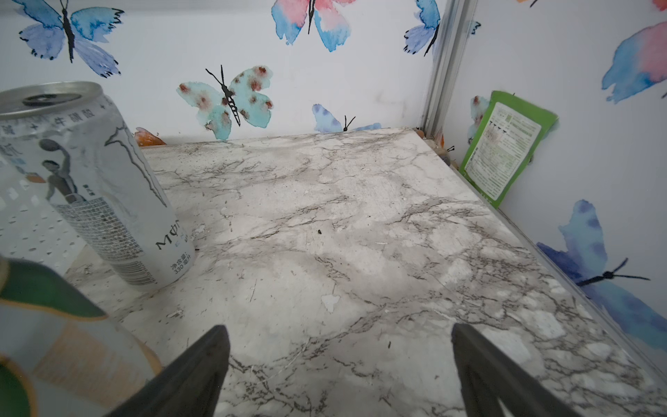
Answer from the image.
- Compute the x-y correction (tool frame, no approach) needed to point the gripper at the tall silver can.
- 14.5 cm left, 6.1 cm up
- How far in the gripper's pointing direction does the tall silver can lie beyond the fingertips?
- About 6.3 cm
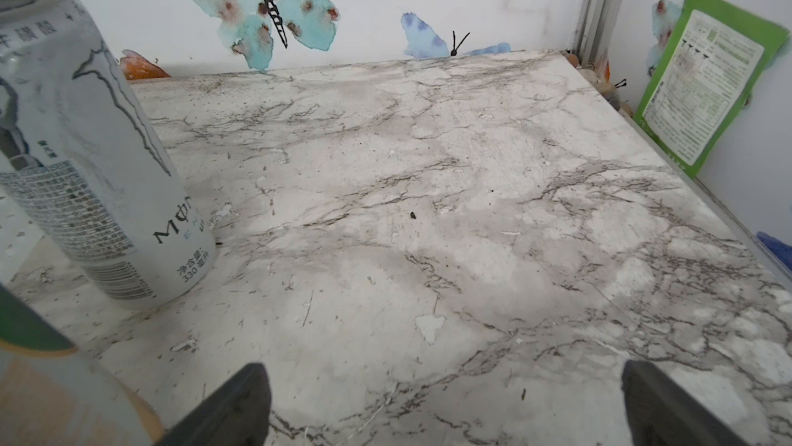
- Compute the x-y correction (tool frame, no approach) needed to point the gripper at the tall silver can.
- 14.5 cm left, 6.0 cm up
- How far in the gripper's pointing direction does the tall silver can lie beyond the fingertips?
- About 6.2 cm
